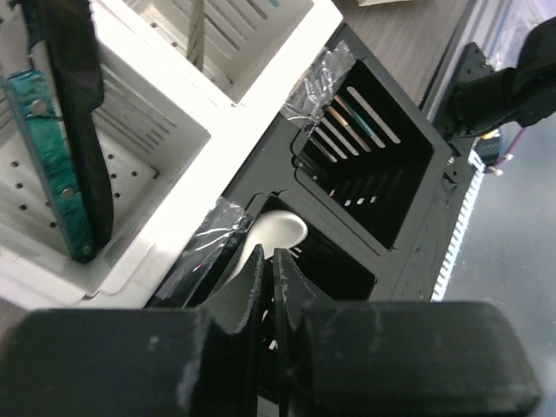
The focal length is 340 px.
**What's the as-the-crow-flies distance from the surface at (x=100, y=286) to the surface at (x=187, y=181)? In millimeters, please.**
~48 millimeters

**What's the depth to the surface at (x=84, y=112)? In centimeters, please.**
It's roughly 13.6 centimeters from the lens.

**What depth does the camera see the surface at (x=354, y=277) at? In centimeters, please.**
Looks like 18.5 centimeters.

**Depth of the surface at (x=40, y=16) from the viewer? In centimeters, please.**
Depth: 11.1 centimeters.

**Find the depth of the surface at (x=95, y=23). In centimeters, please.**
It's about 11.7 centimeters away.

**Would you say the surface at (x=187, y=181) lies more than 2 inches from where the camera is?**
Yes

